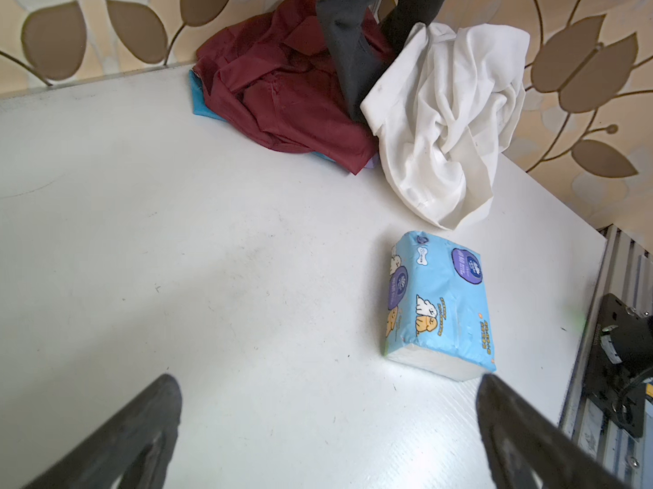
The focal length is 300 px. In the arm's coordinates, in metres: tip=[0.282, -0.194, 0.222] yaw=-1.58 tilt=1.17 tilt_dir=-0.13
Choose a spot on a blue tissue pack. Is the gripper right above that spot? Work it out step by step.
Blue tissue pack: pixel (439, 325)
Going straight down, the gripper lands at: (260, 449)
Error right in the picture ~ 0.155 m
Error up in the picture ~ 0.090 m
Picture right, in the arm's axes = (cos(yaw), sin(yaw)) = (cos(-1.58), sin(-1.58)) = (-0.009, -1.000)
Picture up, in the arm's axes = (-sin(yaw), cos(yaw)) = (1.000, -0.009)
Move = error right * picture right + error up * picture up = 0.155 * (-0.009, -1.000) + 0.090 * (1.000, -0.009) = (0.089, -0.156) m
Goal = tip + move = (0.282, -0.194) + (0.089, -0.156) = (0.371, -0.350) m
Length of the move = sqrt(0.089**2 + (-0.156)**2) = 0.180 m
Lined up (within 0.02 m)? 0.180 >= 0.02, so no
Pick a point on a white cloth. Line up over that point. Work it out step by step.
White cloth: pixel (442, 106)
Going straight down, the gripper lands at: (260, 449)
Error right in the picture ~ 0.192 m
Error up in the picture ~ 0.365 m
Picture right, in the arm's axes = (cos(yaw), sin(yaw)) = (cos(-1.58), sin(-1.58)) = (-0.009, -1.000)
Picture up, in the arm's axes = (-sin(yaw), cos(yaw)) = (1.000, -0.009)
Move = error right * picture right + error up * picture up = 0.192 * (-0.009, -1.000) + 0.365 * (1.000, -0.009) = (0.363, -0.195) m
Goal = tip + move = (0.282, -0.194) + (0.363, -0.195) = (0.645, -0.389) m
Length of the move = sqrt(0.363**2 + (-0.195)**2) = 0.412 m
Lined up to begin with (within 0.02 m)? 0.412 >= 0.02, so no
